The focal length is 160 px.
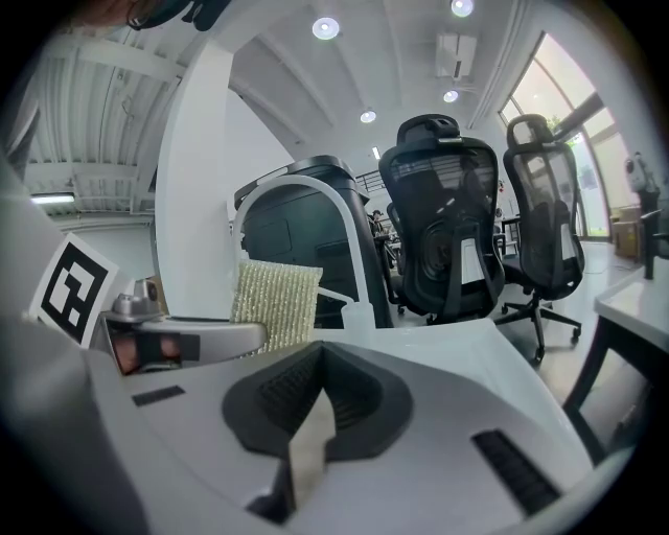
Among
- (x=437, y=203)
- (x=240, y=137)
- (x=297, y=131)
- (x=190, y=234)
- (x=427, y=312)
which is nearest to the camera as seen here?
(x=190, y=234)

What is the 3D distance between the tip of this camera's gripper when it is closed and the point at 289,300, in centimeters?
5.9

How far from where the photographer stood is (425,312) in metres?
0.561

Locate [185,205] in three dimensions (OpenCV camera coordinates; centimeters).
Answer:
(-46.8, -20.1, 39.4)

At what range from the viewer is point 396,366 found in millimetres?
68

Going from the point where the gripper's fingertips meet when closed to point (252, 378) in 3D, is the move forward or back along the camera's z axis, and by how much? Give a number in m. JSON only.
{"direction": "back", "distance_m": 0.049}

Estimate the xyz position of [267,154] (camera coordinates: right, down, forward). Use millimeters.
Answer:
(-937, -1723, 2036)

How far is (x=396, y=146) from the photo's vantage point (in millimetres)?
446

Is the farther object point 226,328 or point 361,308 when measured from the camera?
point 361,308

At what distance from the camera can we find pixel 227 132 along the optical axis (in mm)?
1441

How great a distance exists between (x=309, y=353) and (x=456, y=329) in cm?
31.1

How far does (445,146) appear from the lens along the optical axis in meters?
0.392

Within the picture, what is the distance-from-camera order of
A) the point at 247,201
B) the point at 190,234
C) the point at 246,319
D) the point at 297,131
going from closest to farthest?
the point at 246,319 → the point at 247,201 → the point at 190,234 → the point at 297,131

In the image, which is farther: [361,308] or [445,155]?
[445,155]

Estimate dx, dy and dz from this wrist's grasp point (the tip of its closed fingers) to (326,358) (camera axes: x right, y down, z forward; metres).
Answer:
(0.006, 0.009, -0.010)

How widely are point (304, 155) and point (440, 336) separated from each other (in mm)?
5969

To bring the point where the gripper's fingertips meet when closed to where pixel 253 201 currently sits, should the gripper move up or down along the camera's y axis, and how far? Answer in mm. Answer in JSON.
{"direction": "up", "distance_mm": 161}

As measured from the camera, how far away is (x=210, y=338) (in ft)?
0.308

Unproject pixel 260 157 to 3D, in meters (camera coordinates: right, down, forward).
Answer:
(-0.973, -1.578, 1.916)

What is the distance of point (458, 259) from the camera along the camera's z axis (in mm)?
472

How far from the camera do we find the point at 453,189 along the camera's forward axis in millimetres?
459

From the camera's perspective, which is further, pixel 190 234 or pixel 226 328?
pixel 190 234

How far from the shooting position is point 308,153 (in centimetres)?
461.9

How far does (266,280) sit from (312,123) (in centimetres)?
589.6

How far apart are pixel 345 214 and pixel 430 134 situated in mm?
562

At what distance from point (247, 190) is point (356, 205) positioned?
409 millimetres

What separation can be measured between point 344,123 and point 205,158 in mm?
5385
